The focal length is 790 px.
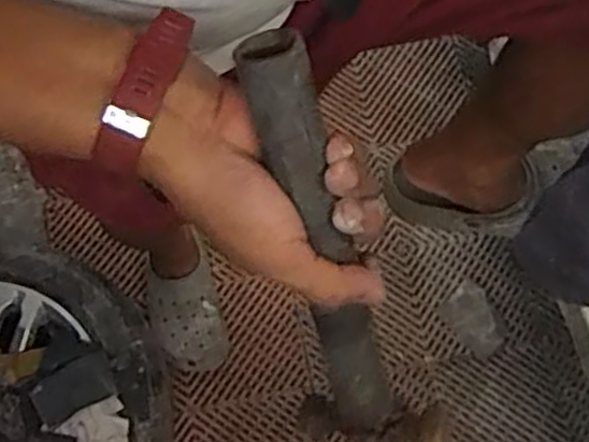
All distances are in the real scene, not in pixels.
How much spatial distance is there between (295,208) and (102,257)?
41.74 inches

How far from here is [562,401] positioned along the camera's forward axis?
1.351 meters

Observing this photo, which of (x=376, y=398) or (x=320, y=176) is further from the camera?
(x=376, y=398)

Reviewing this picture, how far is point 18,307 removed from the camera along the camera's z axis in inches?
47.10

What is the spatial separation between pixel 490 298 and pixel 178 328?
53.8 centimetres

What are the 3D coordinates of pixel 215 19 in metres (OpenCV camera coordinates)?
(-0.044, -0.112, 0.437)

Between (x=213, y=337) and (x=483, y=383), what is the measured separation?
46.1 cm

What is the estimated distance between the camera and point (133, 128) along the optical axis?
0.360m

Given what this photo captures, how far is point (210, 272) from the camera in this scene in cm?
135.5

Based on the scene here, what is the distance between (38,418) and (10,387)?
0.066m

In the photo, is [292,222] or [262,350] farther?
[262,350]

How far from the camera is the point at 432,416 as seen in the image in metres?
0.480

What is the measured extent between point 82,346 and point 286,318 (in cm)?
37.1

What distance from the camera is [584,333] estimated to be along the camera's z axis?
3.067 feet

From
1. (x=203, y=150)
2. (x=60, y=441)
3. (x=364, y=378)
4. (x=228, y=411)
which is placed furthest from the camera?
(x=228, y=411)

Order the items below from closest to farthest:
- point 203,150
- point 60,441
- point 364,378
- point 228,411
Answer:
point 203,150 < point 364,378 < point 60,441 < point 228,411

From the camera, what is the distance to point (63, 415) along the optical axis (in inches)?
43.30

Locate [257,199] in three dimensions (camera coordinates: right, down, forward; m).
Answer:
(-0.018, -0.010, 0.376)

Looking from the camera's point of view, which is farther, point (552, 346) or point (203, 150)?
point (552, 346)

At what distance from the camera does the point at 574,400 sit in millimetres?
1349

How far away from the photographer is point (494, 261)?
1415mm

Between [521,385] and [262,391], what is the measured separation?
1.437ft

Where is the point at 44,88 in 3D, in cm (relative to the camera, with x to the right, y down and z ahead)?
(-11.5, -6.1, 36.3)
